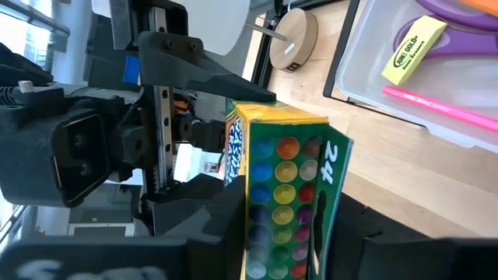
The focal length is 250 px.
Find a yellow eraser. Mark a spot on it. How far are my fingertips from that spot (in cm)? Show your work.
Where the fingertips would meet: pixel (274, 184), depth ≈ 10.9 cm
Yellow eraser: pixel (413, 50), depth ≈ 18.7 cm
Forward = object depth - fingertip depth = 18.7 - 10.9 = 7.8 cm
Right of the fingertips ≈ 11.2 cm
Down from the fingertips ≈ -8.7 cm
Straight-line distance = √(forward² + right² + down²) = √(7.8² + 11.2² + (-8.7)²) = 16.2 cm
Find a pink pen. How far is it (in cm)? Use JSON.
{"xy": [443, 108], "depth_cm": 17.2}
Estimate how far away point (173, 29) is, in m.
0.189
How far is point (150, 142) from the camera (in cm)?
18.2
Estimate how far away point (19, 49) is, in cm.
345.8
